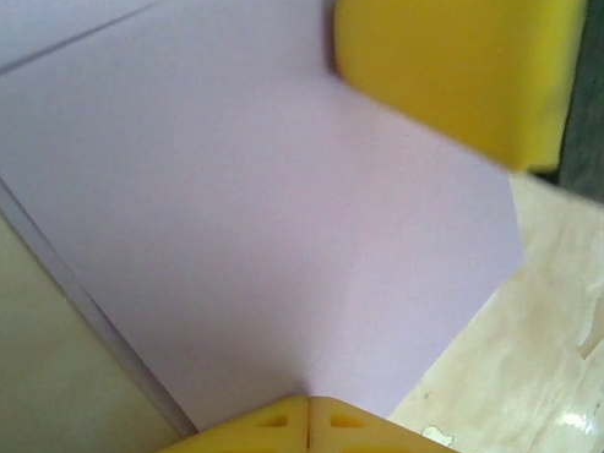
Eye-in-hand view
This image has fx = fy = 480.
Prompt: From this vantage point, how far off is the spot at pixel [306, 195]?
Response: Relative to the camera, the spot at pixel [306, 195] sits at a depth of 0.086 m.

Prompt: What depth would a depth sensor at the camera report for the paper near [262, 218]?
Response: The distance from the camera to the paper near [262, 218] is 0.081 m.

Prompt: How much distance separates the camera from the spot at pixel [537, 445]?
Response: The distance between the lens and the spot at pixel [537, 445] is 0.168 m.

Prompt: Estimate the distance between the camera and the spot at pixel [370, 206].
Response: The camera is separated from the spot at pixel [370, 206] by 0.096 m.

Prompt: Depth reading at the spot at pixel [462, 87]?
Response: The range from the camera to the spot at pixel [462, 87] is 0.066 m.

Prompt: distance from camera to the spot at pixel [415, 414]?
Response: From the viewpoint of this photo, the spot at pixel [415, 414] is 0.118 m away.

